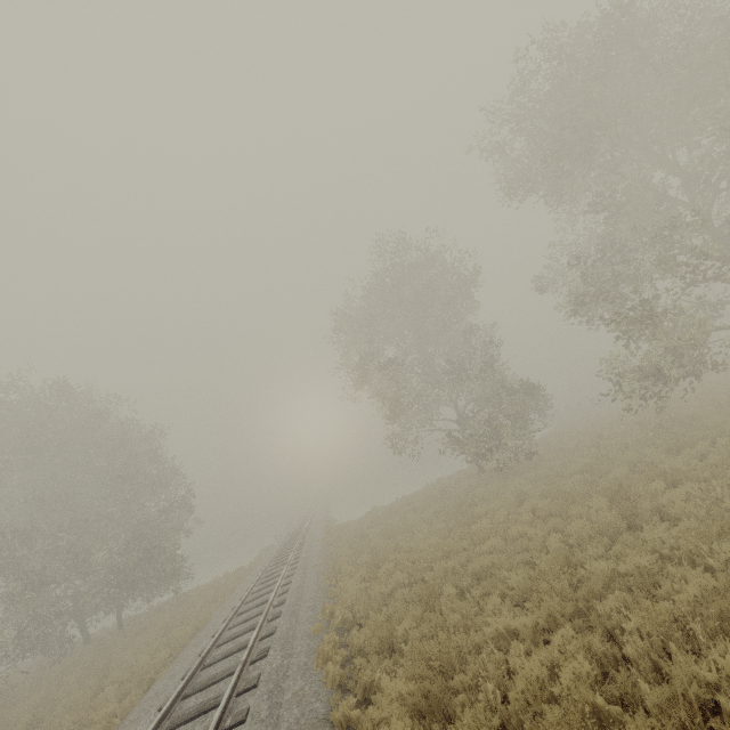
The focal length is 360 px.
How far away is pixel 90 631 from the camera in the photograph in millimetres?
34062

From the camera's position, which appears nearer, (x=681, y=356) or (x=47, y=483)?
(x=681, y=356)

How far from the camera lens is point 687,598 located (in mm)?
5242

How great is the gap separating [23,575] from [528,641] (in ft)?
78.3

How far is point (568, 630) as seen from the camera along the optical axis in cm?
564

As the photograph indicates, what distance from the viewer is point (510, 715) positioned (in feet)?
15.7

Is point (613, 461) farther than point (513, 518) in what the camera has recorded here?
Yes

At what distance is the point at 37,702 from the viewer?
46.9 feet

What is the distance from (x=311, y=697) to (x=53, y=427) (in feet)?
77.7

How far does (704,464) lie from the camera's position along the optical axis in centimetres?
1036

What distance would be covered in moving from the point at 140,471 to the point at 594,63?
109 ft

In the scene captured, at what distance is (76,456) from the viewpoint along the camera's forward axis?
71.4 ft

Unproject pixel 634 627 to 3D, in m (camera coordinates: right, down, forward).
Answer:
(3.83, 3.73, 5.18)

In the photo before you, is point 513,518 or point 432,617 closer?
point 432,617

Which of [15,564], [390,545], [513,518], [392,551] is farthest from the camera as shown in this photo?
[15,564]

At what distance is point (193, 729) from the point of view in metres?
6.82

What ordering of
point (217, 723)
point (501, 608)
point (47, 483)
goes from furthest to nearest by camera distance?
1. point (47, 483)
2. point (501, 608)
3. point (217, 723)

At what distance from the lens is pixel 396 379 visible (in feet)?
79.4

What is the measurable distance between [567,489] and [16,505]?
97.5 feet

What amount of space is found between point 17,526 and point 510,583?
87.7ft

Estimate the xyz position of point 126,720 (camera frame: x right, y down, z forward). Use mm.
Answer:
(-5969, 8875, 9117)

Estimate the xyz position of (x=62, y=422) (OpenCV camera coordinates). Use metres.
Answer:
(-18.85, 3.59, 22.72)
